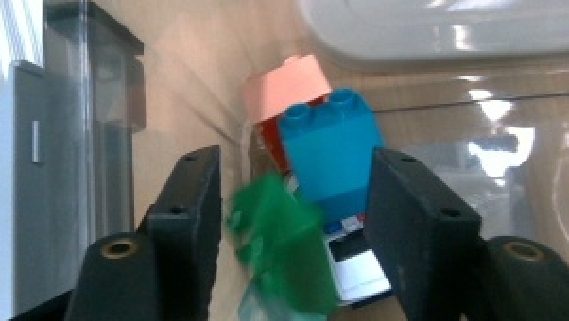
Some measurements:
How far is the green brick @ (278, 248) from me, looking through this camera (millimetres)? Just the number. 145
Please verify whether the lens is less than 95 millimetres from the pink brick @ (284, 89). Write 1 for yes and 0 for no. 0
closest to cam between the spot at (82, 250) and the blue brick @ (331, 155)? spot at (82, 250)
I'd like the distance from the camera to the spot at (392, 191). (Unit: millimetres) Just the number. 89
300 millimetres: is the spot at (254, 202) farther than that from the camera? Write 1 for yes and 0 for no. 0
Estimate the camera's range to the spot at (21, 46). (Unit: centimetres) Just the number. 23.6
